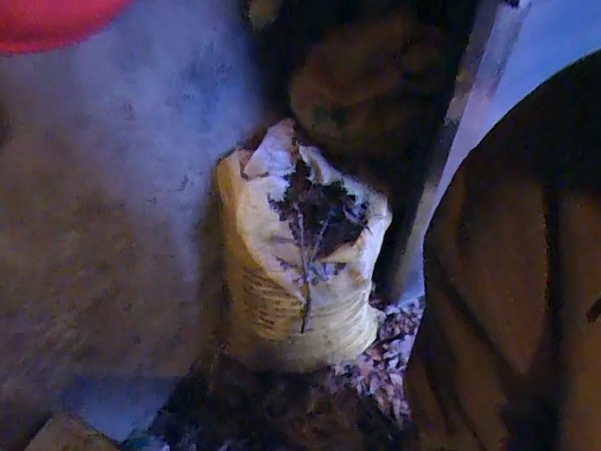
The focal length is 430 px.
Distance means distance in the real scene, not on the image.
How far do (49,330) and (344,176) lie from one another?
669 mm

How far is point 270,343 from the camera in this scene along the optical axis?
1118 millimetres

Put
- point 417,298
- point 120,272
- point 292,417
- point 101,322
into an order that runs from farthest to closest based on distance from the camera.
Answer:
point 417,298, point 292,417, point 120,272, point 101,322

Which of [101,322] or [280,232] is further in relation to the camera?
[280,232]

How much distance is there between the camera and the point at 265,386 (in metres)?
1.200

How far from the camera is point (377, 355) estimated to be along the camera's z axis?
1267mm

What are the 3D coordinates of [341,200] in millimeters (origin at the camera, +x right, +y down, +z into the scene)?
(95, -58, 988)

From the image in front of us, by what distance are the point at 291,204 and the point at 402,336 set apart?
1.900 feet

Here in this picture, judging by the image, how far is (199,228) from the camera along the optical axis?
3.308ft

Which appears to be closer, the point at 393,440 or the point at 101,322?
the point at 101,322

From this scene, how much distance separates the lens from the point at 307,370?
122.5cm

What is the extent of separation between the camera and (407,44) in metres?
0.942

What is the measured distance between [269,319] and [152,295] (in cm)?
29.3

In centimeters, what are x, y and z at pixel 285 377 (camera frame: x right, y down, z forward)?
(-4.3, 42.9, 120.5)

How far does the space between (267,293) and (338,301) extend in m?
0.174

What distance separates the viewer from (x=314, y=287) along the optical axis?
0.977 meters

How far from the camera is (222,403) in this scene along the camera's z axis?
3.955 feet

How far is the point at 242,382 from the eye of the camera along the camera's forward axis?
1207 millimetres

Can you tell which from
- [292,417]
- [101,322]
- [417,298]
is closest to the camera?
[101,322]

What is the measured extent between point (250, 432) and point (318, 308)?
0.434m

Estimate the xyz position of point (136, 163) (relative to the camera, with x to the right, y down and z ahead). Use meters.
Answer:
(-0.329, -0.124, 0.856)

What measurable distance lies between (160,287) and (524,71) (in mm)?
895
